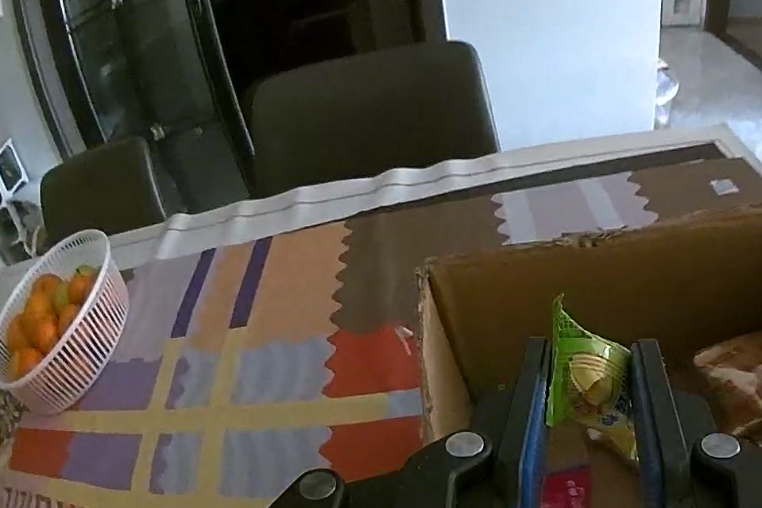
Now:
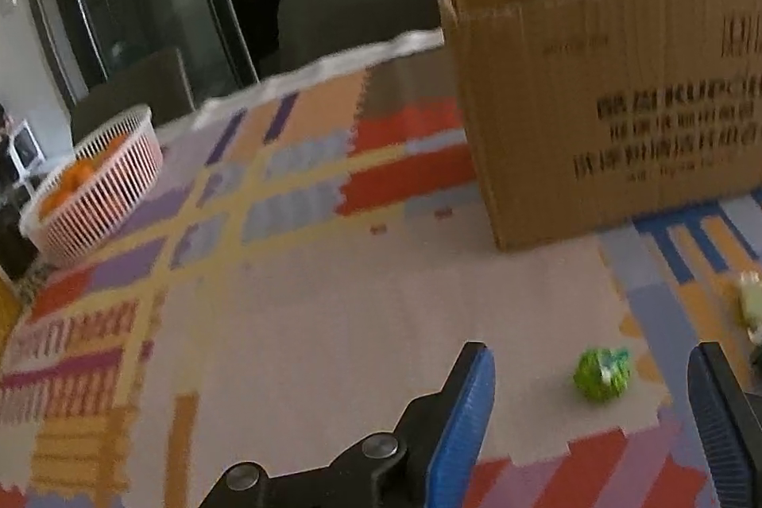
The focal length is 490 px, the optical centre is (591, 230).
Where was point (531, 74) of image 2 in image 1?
out of view
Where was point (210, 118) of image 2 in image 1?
[178, 242]
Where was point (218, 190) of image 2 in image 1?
[187, 389]
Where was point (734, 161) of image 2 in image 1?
out of view
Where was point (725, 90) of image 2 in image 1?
out of view
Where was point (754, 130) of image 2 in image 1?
out of view
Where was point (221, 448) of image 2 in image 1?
out of view
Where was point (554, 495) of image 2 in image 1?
out of view
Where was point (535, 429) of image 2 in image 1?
out of view
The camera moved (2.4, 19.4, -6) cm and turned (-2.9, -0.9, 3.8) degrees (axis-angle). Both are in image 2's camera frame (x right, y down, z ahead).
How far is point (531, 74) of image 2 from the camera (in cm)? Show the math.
Match in image 1: out of view, so can't triangulate
Depth by eye ~ 22.5 cm
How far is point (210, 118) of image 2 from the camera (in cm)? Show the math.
Match in image 1: (178, 242)
Lens distortion: too large to triangulate
Depth by eye ~ 54.2 cm
